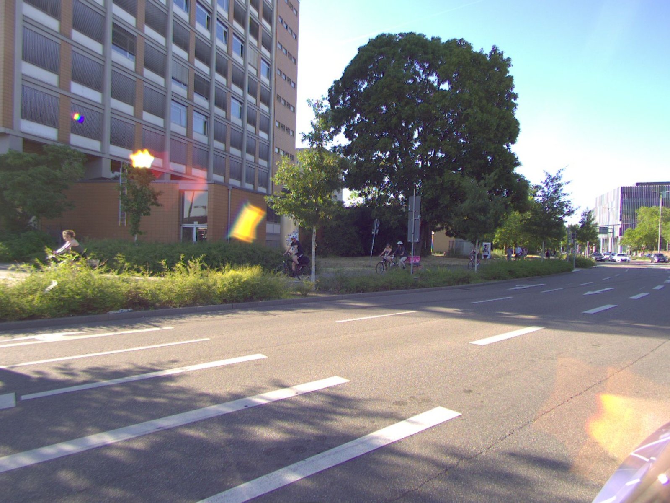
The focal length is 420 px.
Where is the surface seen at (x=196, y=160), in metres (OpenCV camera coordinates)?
(-14.33, -9.03, 42.07)

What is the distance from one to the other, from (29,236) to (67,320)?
18.5 metres

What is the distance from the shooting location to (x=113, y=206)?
27.0 m

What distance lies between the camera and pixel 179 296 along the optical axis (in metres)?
10.1

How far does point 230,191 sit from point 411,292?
1581cm

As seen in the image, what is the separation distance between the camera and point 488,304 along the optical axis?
1236cm

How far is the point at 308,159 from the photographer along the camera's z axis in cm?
1297

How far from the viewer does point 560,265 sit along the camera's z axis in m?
30.5

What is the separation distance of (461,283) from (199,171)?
1268 inches

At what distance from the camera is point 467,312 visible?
10658mm

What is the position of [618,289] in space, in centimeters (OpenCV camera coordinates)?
(1158, 150, 1779)

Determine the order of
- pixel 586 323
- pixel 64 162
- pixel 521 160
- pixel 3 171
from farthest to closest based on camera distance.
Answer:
pixel 521 160 > pixel 64 162 > pixel 3 171 > pixel 586 323

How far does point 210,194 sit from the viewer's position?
25.3 metres

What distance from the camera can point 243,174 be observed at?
50372mm

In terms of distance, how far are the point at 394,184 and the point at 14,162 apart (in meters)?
24.8

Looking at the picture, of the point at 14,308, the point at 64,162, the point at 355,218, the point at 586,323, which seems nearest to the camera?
the point at 14,308

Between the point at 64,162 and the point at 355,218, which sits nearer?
the point at 64,162

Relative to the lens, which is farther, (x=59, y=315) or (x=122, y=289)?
(x=122, y=289)

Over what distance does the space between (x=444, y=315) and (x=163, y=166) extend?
112 feet

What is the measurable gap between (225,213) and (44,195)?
33.0 ft

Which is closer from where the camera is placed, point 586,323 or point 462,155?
point 586,323

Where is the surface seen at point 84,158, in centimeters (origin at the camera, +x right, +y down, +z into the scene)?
(-1595, -572, 2550)

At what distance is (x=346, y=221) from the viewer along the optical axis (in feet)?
136
